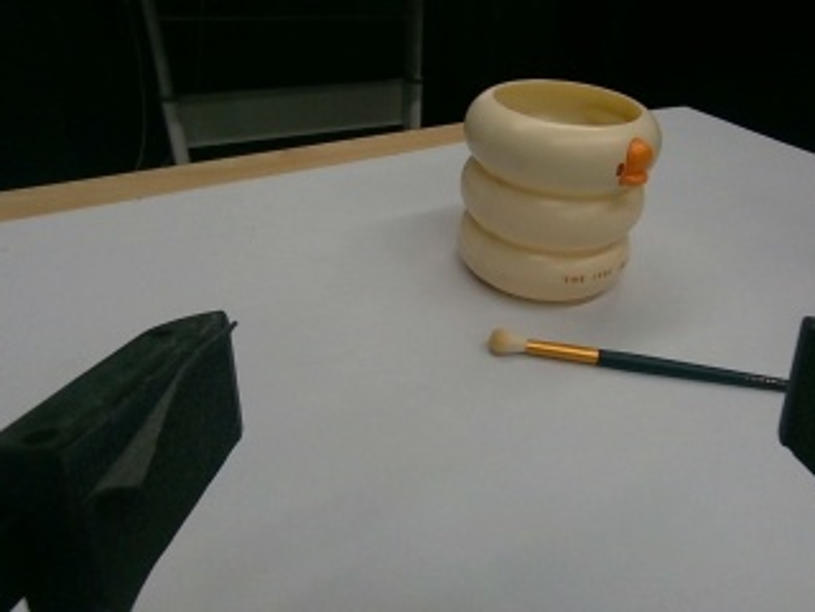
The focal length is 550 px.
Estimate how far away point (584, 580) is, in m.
0.18
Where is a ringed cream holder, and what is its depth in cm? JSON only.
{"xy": [564, 138], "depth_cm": 25.6}
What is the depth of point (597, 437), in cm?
23.7
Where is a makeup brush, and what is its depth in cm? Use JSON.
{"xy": [508, 342], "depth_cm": 27.3}
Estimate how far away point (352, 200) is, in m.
0.40
